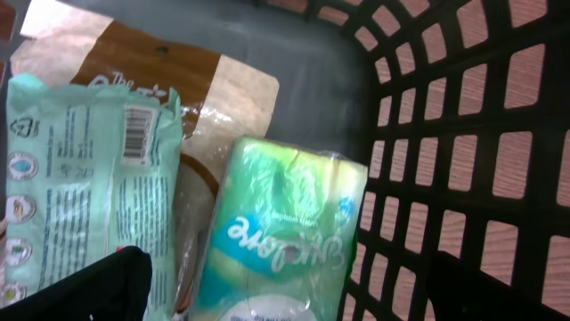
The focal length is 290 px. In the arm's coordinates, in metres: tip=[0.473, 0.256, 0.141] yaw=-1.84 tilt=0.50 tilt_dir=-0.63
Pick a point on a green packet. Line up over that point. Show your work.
Green packet: at (95, 135)
Spot straight below the gripper: (281, 260)
Offset right in the picture ≈ -0.081 m
Offset up in the picture ≈ 0.045 m
Picture right, in the arm's axes = (cos(yaw), sin(yaw)) = (cos(-1.84), sin(-1.84)) = (-0.266, -0.964)
Picture up, in the arm's axes = (-sin(yaw), cos(yaw)) = (0.964, -0.266)
Move = offset right × picture right + offset up × picture up = -0.081 × (-0.266, -0.964) + 0.045 × (0.964, -0.266) = (0.065, 0.066) m
Target = tip + move = (0.473, 0.256) + (0.065, 0.066) = (0.538, 0.322) m
Length of the move = √(0.065² + 0.066²) = 0.093 m
Lined up already (within 0.02 m)? 0.093 ≥ 0.02, so no
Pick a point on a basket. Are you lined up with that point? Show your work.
Basket: at (424, 81)
Spot straight below the gripper: (281, 260)
Offset right in the picture ≈ 0.093 m
Offset up in the picture ≈ 0.081 m
Picture right, in the arm's axes = (cos(yaw), sin(yaw)) = (cos(-1.84), sin(-1.84)) = (-0.266, -0.964)
Picture up, in the arm's axes = (-sin(yaw), cos(yaw)) = (0.964, -0.266)
Move = offset right × picture right + offset up × picture up = 0.093 × (-0.266, -0.964) + 0.081 × (0.964, -0.266) = (0.053, -0.111) m
Target = tip + move = (0.473, 0.256) + (0.053, -0.111) = (0.526, 0.145) m
Length of the move = √(0.053² + (-0.111)²) = 0.123 m
Lined up (within 0.02 m)? 0.123 ≥ 0.02, so no
